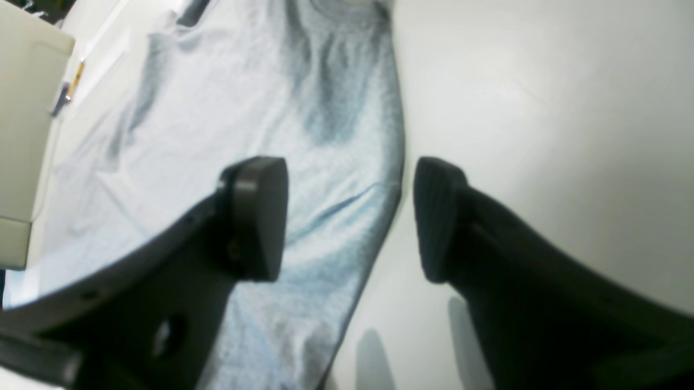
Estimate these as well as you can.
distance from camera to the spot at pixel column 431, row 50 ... 20.8 cm
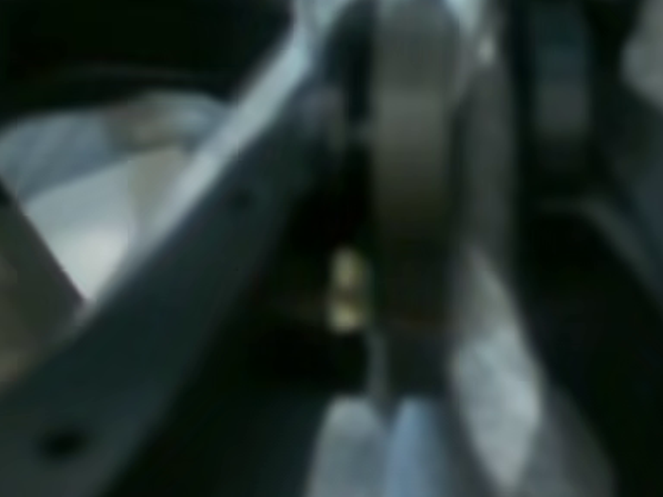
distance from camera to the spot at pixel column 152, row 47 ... 21.8 cm
